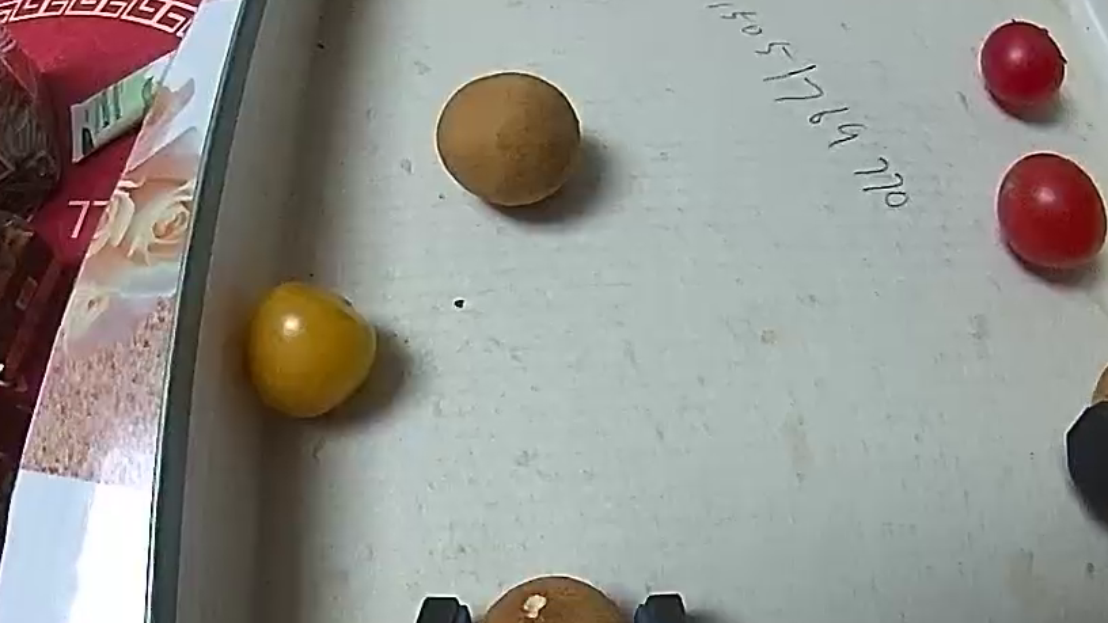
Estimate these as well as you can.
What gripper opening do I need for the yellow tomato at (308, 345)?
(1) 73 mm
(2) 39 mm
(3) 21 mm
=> (3) 21 mm
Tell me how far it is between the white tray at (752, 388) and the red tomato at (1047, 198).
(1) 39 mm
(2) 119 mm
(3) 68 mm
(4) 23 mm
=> (3) 68 mm
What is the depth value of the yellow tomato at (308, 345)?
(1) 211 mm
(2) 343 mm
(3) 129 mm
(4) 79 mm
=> (3) 129 mm
